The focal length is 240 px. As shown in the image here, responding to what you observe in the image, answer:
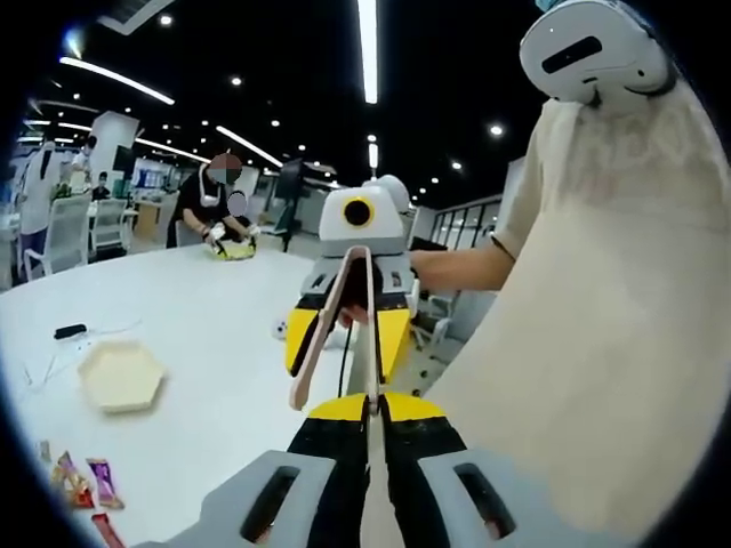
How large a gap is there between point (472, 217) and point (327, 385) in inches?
200.81

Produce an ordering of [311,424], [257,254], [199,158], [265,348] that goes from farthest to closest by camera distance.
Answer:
[199,158] > [257,254] > [265,348] > [311,424]

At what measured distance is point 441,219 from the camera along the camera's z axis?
19.238ft

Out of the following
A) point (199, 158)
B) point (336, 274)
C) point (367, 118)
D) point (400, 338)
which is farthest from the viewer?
point (199, 158)

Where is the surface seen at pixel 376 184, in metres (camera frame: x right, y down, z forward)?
(0.006, -0.094, 0.227)

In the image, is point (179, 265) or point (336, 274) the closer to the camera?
point (336, 274)

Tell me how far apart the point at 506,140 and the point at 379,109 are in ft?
6.100

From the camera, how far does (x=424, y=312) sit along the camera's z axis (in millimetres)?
2621

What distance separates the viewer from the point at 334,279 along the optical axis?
0.655ft

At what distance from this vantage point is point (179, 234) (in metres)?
1.174

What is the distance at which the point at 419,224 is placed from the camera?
19.078 ft

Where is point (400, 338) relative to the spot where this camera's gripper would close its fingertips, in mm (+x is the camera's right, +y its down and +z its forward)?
(20, -17, 10)

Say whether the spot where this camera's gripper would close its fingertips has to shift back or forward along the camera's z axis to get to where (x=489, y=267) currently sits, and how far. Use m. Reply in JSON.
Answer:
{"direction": "forward", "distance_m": 0.230}

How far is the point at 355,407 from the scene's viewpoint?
9.1cm

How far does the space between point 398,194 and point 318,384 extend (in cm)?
45.6

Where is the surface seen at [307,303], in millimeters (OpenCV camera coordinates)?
(-45, 17, 170)

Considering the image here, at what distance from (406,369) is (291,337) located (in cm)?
216.3

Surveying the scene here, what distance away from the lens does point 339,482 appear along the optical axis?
0.153ft

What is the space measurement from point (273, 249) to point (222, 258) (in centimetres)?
69.9

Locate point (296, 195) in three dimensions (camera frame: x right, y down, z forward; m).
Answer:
(-0.659, -0.750, 1.999)

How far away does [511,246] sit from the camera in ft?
1.108

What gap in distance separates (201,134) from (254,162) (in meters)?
1.601

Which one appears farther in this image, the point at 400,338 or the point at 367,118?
the point at 367,118

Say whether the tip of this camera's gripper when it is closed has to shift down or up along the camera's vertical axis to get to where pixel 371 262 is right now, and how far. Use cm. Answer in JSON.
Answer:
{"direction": "up", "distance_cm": 6.7}

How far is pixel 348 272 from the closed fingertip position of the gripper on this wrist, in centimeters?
10.5

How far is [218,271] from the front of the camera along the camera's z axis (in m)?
1.000

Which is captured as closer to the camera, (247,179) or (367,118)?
(367,118)
